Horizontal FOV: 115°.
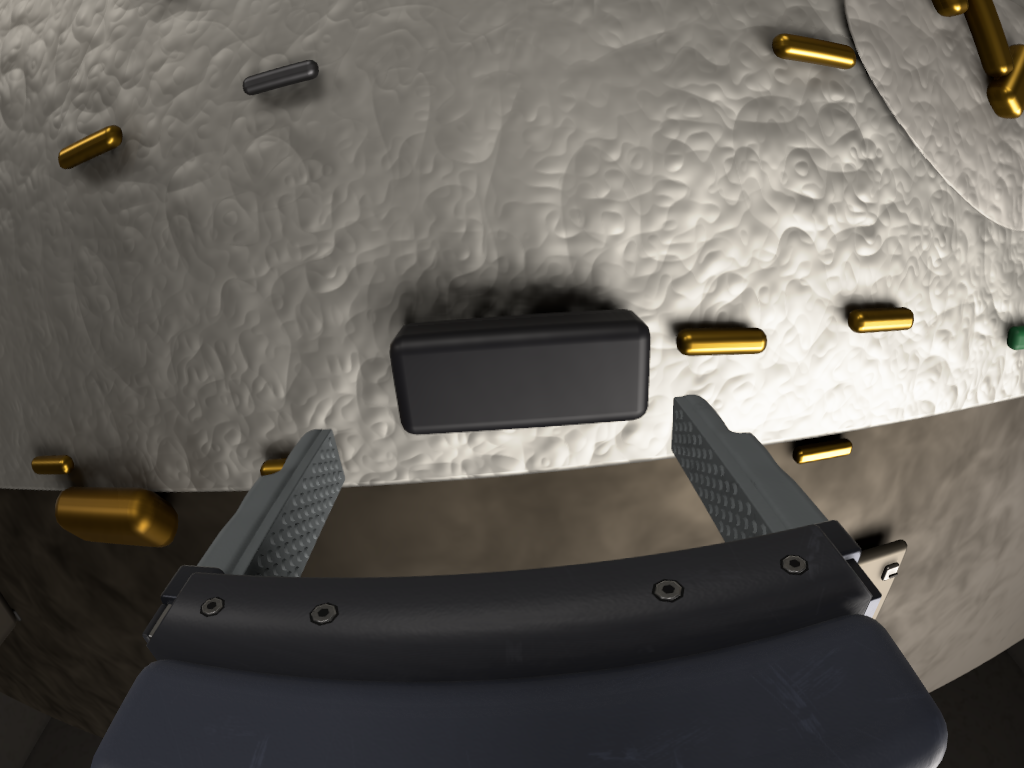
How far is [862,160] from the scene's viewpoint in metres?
0.218

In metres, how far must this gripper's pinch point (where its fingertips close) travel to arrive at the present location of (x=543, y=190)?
0.128

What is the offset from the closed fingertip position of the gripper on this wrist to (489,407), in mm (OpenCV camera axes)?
(-7, -8, 68)

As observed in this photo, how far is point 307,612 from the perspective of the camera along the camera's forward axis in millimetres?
67

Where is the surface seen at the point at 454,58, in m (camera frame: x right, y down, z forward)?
(-0.027, -0.151, 0.202)

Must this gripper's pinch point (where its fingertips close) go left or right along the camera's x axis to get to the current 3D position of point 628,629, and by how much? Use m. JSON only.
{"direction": "right", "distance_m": 0.018}

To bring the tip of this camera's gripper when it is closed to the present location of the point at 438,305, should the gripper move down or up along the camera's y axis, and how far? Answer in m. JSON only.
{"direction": "up", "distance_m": 0.057}

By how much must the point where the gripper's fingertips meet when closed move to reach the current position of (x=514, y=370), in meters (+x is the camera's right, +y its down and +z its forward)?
(0.004, -0.024, 0.061)

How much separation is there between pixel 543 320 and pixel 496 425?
0.173 feet

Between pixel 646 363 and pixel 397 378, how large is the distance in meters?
0.113

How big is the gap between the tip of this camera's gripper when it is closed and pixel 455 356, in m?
0.069

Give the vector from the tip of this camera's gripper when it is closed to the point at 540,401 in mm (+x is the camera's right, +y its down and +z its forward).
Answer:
(16, -10, 67)

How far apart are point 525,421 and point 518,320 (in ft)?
0.153

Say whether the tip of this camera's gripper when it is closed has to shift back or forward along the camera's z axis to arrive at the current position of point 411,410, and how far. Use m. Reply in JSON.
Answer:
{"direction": "forward", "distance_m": 0.067}

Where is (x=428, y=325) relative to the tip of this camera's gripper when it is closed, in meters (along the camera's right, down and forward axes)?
(-0.036, -0.046, 0.073)

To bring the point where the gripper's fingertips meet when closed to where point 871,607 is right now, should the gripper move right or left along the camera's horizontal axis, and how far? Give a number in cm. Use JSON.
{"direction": "right", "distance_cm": 6.8}

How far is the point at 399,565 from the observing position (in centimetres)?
32.7

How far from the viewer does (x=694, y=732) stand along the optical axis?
4.4cm

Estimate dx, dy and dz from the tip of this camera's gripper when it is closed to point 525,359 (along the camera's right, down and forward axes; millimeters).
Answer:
(9, -29, 59)

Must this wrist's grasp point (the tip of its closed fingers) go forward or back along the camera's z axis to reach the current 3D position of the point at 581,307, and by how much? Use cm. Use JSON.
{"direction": "forward", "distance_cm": 8.7}
